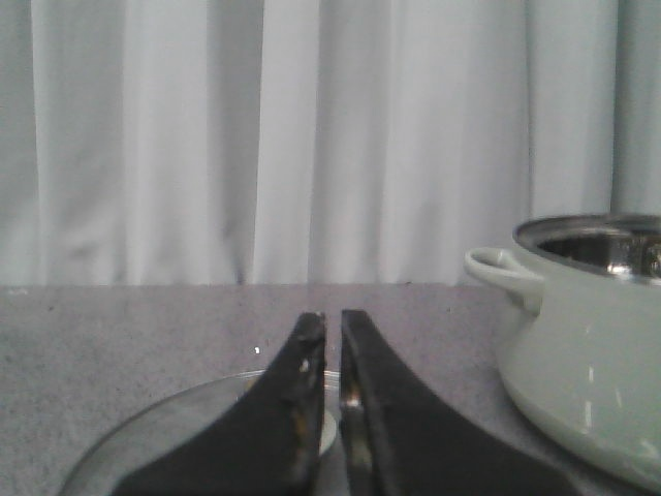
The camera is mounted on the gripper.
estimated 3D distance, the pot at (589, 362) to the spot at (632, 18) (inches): 23.1
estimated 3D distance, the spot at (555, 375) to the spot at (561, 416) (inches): 1.0
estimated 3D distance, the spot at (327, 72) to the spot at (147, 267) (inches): 14.7
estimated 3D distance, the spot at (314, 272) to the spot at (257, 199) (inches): 5.2
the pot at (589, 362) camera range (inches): 12.0
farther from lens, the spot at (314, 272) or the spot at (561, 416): spot at (314, 272)
